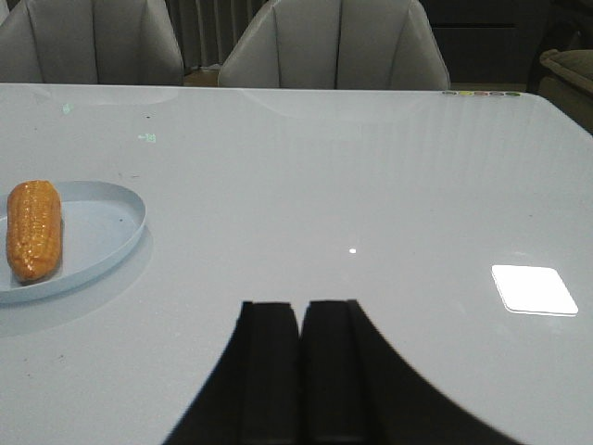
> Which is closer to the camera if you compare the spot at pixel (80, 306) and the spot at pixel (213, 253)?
the spot at pixel (80, 306)
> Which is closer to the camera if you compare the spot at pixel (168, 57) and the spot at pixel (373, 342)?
the spot at pixel (373, 342)
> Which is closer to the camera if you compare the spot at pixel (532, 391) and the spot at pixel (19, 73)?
the spot at pixel (532, 391)
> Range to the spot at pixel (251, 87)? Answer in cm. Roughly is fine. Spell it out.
ninety-eight centimetres
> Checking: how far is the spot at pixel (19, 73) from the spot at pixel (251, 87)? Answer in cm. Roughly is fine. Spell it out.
fifty-eight centimetres
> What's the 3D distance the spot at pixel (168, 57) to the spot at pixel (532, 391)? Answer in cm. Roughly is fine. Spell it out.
one hundred centimetres
